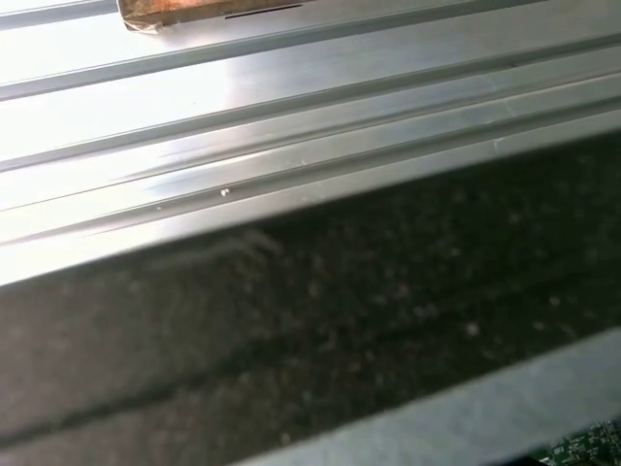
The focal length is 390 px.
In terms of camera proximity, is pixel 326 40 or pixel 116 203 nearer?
pixel 116 203

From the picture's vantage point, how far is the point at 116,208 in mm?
191

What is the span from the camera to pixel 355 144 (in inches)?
8.12

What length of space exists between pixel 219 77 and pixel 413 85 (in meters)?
0.108

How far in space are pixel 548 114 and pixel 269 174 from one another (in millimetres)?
168

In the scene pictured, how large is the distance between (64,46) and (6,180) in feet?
0.249

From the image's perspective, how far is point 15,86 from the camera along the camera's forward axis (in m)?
0.193

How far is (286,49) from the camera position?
21.2cm

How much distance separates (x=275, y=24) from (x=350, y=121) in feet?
0.232

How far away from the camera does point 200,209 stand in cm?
19.5

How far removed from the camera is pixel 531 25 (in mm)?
232

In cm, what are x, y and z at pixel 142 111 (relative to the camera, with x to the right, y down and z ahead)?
(-8.7, -6.6, 19.7)

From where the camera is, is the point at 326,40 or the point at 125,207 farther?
the point at 326,40

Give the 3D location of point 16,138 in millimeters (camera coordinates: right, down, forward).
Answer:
(-146, -49, 188)

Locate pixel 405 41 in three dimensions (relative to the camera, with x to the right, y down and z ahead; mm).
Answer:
(55, -114, 221)

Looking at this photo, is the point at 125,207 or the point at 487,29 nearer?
the point at 125,207

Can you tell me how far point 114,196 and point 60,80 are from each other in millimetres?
68

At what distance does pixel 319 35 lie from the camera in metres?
0.216

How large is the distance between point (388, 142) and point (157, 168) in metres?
0.122

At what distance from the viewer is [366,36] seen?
0.718 feet

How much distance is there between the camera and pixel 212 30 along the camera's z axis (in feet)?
0.684
